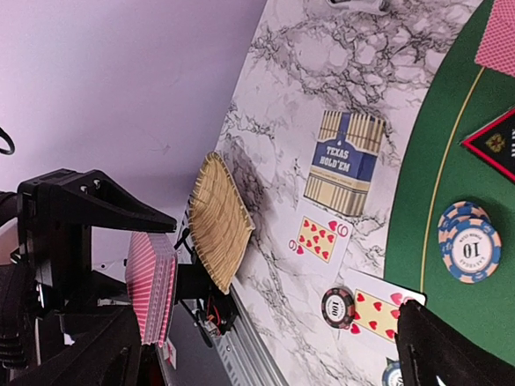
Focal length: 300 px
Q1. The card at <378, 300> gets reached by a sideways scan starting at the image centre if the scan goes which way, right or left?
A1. Right

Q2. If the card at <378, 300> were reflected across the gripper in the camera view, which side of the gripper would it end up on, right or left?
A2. Left

